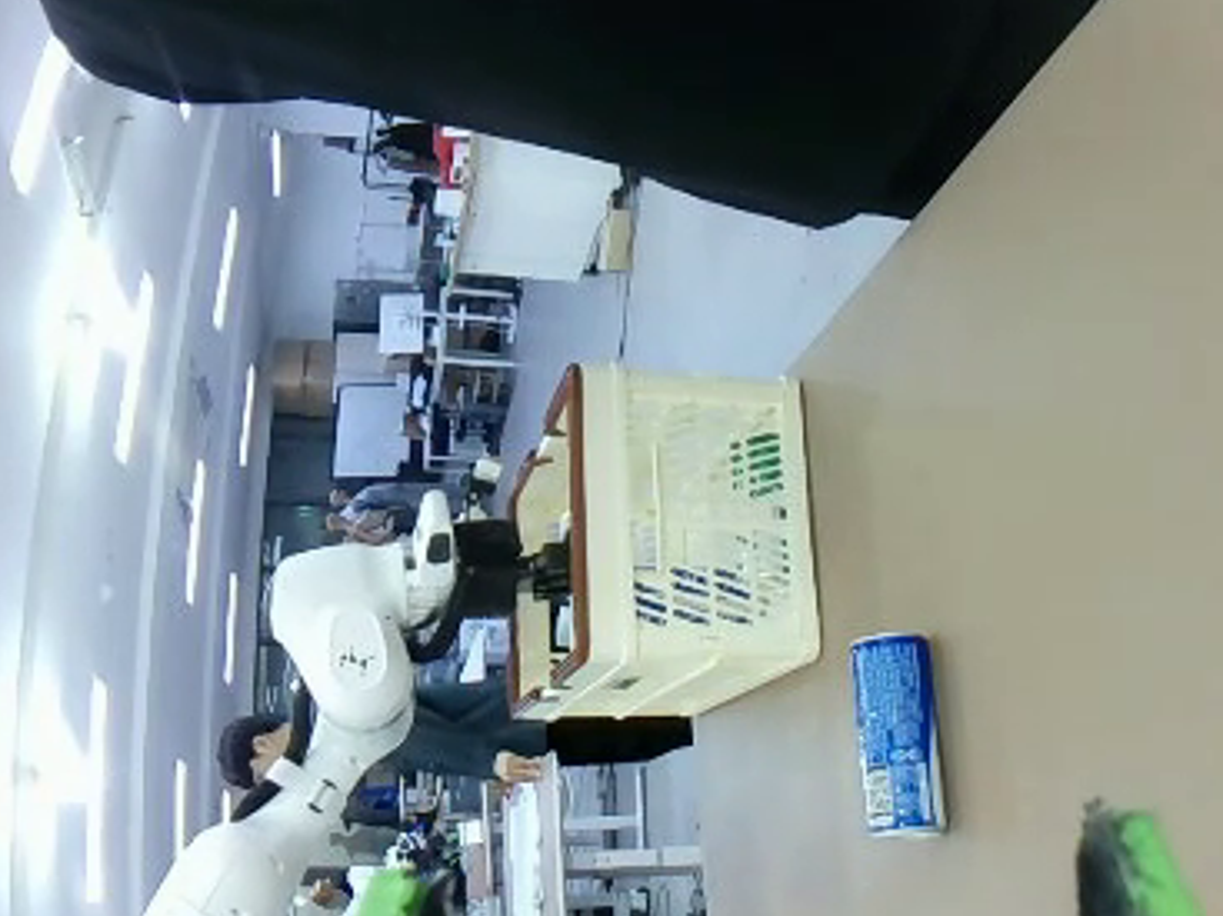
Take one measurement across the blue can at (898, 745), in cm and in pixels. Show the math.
True size ≈ 12.9 cm
Edges: (889, 634), (906, 833)
Size in pixels = √((906 − 889)² + (833 − 634)²) = 200 px
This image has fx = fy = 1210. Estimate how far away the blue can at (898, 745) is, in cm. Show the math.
Depth = focal length × true size ÷ size in pixels = 1210 × 12.9 ÷ 200 = 78.0 cm
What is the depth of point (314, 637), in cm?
104.5
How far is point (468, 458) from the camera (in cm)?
539.1
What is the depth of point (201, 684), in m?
4.97
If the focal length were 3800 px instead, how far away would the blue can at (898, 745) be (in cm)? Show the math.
Depth = focal length × true size ÷ size in pixels = 3800 × 12.9 ÷ 200 = 245.1 cm
